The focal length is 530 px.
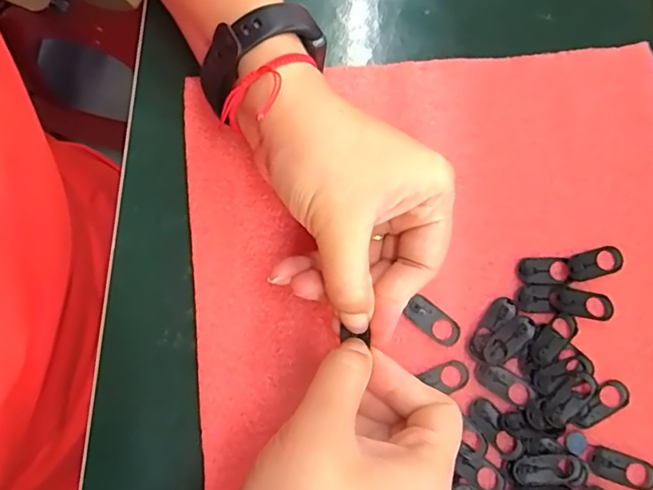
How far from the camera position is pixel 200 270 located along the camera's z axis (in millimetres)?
261

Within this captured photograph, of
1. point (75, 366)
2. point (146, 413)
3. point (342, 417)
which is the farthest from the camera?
point (75, 366)

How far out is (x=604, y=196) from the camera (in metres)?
0.295

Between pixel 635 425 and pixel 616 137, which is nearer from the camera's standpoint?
pixel 635 425

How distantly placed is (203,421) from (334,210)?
0.397 feet

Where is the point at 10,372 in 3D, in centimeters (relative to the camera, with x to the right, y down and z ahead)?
(-14.7, 5.9, 23.4)

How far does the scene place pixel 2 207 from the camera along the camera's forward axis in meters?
0.217

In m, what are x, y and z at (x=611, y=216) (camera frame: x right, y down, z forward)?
(0.150, -0.015, 0.292)

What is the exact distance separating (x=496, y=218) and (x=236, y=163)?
0.140 metres

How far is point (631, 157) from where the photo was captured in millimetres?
301

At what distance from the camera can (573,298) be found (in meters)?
0.278

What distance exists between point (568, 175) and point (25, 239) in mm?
277

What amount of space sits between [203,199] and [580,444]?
22.2 centimetres

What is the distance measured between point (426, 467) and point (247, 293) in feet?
0.381

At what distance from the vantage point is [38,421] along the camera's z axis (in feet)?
0.939

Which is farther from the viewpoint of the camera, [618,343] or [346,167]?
[618,343]

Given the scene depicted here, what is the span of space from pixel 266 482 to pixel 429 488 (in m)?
0.059

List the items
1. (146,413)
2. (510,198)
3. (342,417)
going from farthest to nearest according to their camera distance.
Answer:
1. (510,198)
2. (146,413)
3. (342,417)

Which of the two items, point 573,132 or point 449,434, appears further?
point 573,132

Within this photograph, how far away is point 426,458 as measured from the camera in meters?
0.198

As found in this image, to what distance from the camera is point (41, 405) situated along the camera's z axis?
0.937 ft

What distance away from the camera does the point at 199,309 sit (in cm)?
25.6

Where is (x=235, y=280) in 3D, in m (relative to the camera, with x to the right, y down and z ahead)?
(-0.046, 0.018, 0.262)
